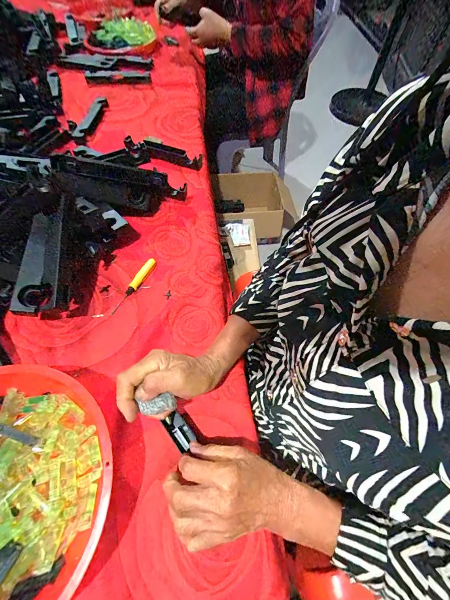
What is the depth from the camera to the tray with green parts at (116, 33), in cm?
90.2
